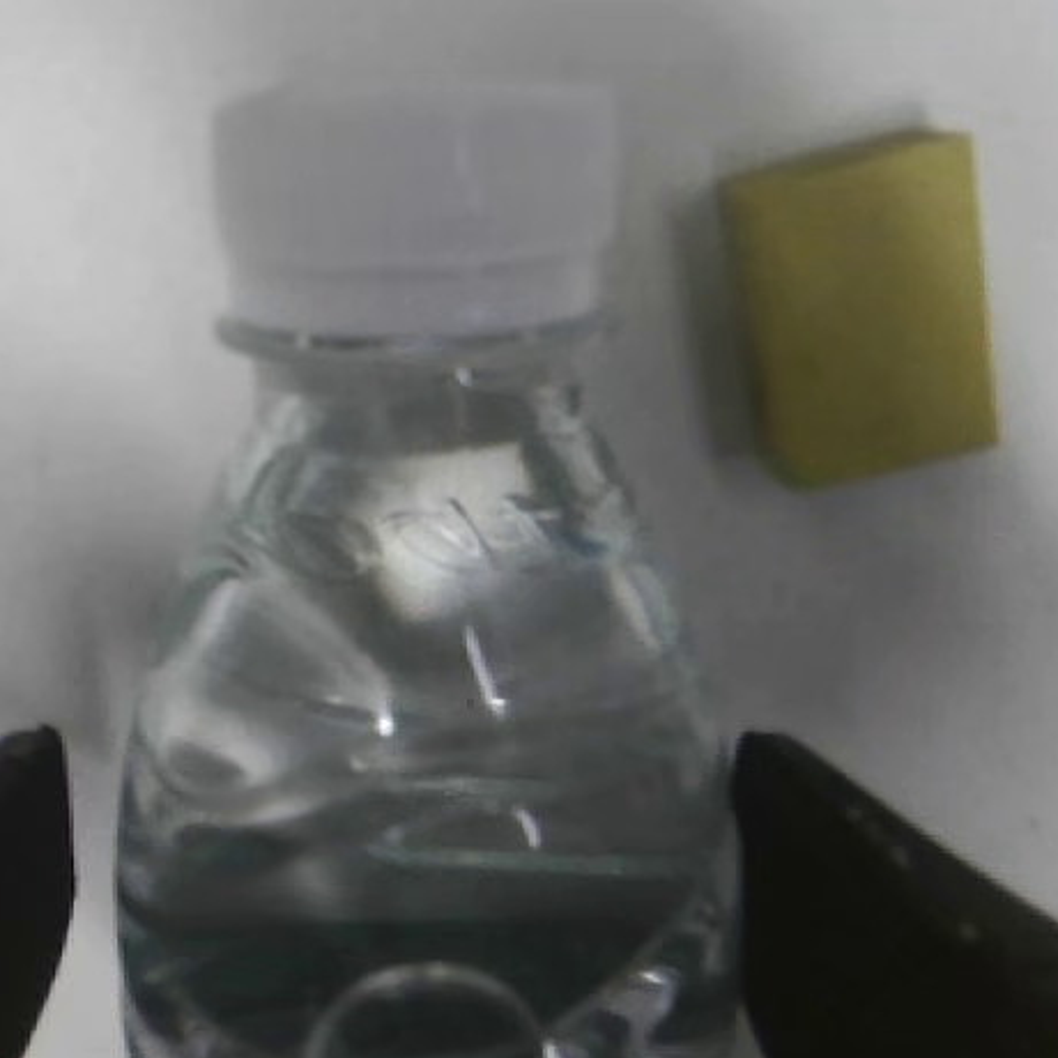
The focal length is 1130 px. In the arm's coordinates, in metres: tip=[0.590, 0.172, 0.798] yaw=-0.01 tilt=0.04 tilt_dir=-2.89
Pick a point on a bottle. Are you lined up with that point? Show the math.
Bottle: pixel (426, 845)
Where the gripper would land: (394, 843)
Gap right in the image ≈ 0.003 m
Gap up in the image ≈ 0.011 m
Image right, in the arm's axes = (cos(yaw), sin(yaw)) = (cos(-0.01), sin(-0.01)) = (1.000, -0.010)
Image up, in the arm's axes = (-sin(yaw), cos(yaw)) = (0.010, 1.000)
Move = gap right × image right + gap up × image up = 0.003 × (1.000, -0.010) + 0.011 × (0.010, 1.000) = (0.003, 0.011) m
New position = tip + move = (0.590, 0.172) + (0.003, 0.011) = (0.593, 0.183) m
Length of the move = √(0.003² + 0.011²) = 0.011 m
Lined up (within 0.02 m)? 0.011 < 0.02, so yes
